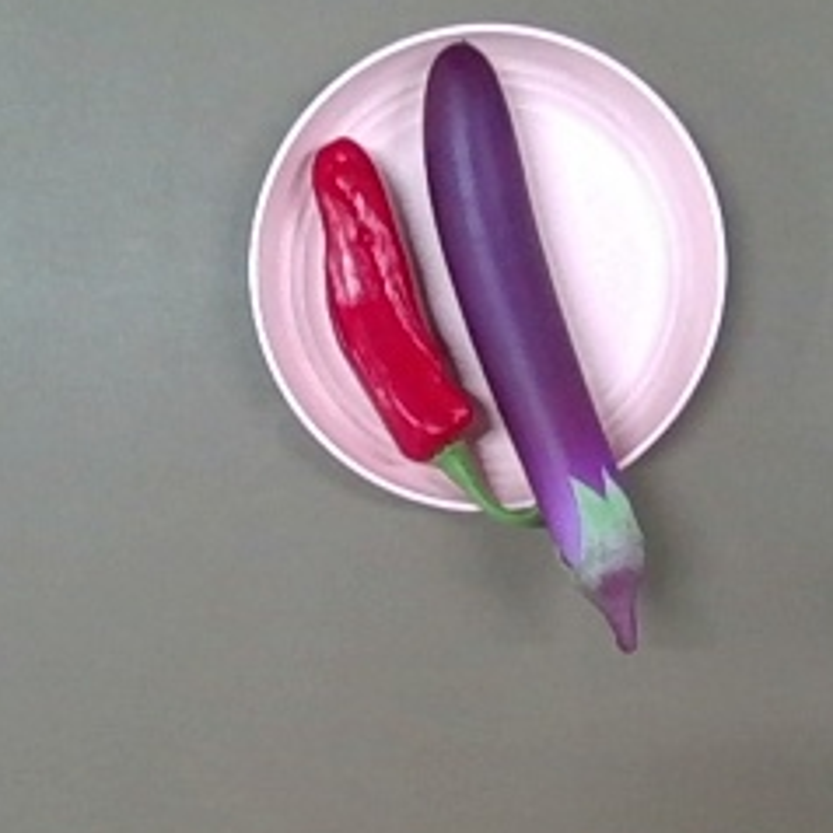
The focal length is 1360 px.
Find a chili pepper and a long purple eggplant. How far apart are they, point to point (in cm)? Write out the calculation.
Chili pepper: pixel (386, 334), depth ≈ 55.8 cm
Long purple eggplant: pixel (477, 194), depth ≈ 54.1 cm
Gap in the image plane ≈ 6.5 cm
Depth gap = 55.8 − 54.1 = 1.7 cm
Total distance = √(gap in the image plane² + depth gap²) = √(6.5² + 1.7²) = 6.7 cm
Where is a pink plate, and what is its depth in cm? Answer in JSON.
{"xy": [617, 180], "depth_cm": 57.7}
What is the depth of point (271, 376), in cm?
60.0
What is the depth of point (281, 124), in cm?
58.4
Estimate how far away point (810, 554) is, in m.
0.606
